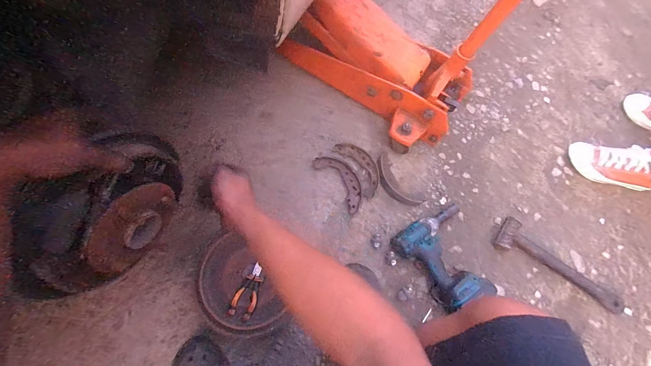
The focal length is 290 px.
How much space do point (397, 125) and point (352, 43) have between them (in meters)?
0.235

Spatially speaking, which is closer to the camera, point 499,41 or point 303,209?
point 303,209

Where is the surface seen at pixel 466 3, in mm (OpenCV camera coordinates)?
(519, -662, 1077)

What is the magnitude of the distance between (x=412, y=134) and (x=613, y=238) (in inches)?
25.74

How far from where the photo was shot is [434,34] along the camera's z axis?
3.293 ft

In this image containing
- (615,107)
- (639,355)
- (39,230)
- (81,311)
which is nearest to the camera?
(39,230)

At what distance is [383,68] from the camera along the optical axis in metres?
0.719

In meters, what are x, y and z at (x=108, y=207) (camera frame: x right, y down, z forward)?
(-0.265, 0.029, 0.358)

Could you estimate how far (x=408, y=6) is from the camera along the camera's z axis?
1.033m

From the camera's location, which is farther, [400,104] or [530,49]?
[530,49]

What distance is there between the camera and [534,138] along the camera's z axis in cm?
91.3

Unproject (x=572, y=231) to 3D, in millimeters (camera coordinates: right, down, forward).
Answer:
(693, 136, 821)

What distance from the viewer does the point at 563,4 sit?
1124mm

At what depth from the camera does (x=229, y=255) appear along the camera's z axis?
2.193 feet

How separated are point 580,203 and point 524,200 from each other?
172 millimetres

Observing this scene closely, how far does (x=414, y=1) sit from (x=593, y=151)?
747mm

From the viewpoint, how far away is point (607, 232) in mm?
830

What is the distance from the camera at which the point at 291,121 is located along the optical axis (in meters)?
0.841

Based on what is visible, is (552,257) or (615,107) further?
(615,107)

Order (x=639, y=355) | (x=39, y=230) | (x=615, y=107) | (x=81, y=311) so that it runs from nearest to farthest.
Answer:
(x=39, y=230) → (x=81, y=311) → (x=639, y=355) → (x=615, y=107)

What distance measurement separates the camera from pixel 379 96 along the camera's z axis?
0.792m

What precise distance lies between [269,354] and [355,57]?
0.723m

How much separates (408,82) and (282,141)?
368 millimetres
